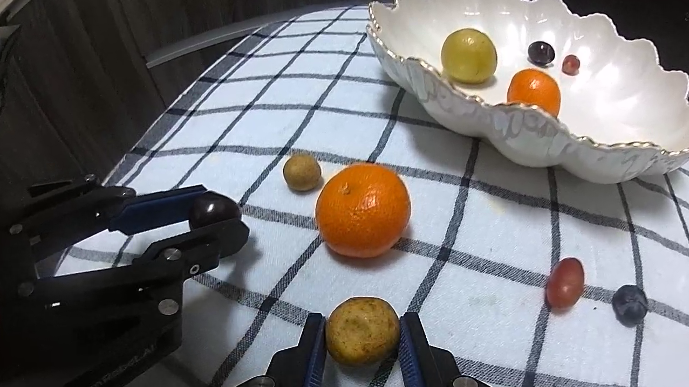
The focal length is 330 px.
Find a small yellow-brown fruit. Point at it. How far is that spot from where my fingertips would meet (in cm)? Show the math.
Where the fingertips would meet: pixel (365, 324), depth ≈ 12.9 cm
Small yellow-brown fruit: pixel (362, 332), depth ≈ 10.8 cm
Forward = object depth − fingertip depth = 10.8 − 12.9 = -2.1 cm
Right of the fingertips ≈ -0.1 cm
Down from the fingertips ≈ -0.3 cm
Total distance = √(forward² + right² + down²) = √((-2.1)² + (-0.1)² + (-0.3)²) = 2.1 cm
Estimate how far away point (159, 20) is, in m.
0.51
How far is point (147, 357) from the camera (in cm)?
8.0
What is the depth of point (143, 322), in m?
0.08
